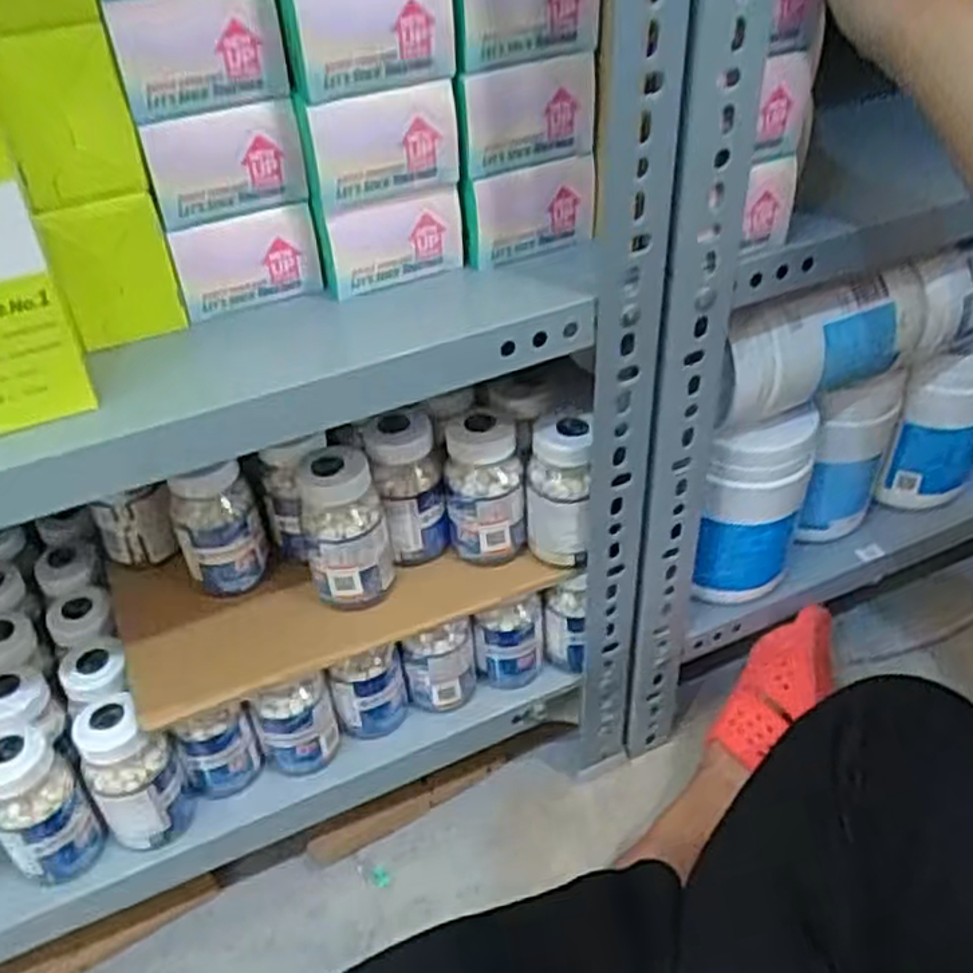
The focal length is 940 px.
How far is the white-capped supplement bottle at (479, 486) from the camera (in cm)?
58.6
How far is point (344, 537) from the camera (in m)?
0.540
